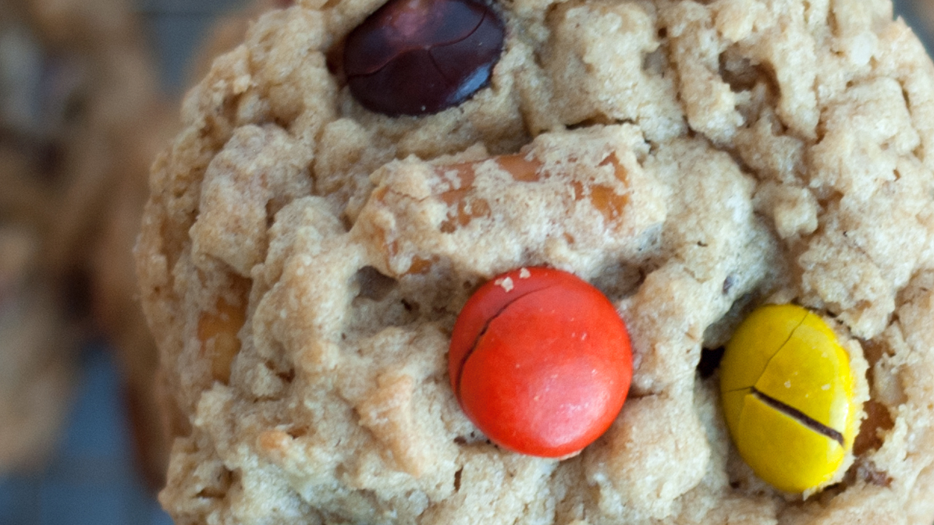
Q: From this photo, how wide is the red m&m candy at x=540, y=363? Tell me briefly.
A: About 1.3 cm across.
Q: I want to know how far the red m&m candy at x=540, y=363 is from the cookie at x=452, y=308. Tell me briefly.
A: Around 1.1 cm.
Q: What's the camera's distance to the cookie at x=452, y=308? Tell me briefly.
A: I'd say 20.8 cm.
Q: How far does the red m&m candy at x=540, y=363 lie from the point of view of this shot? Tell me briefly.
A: 20.0 cm.
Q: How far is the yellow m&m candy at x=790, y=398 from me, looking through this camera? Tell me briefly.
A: Its depth is about 20.5 cm.
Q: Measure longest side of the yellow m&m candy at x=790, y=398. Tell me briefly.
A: close to 1.4 cm
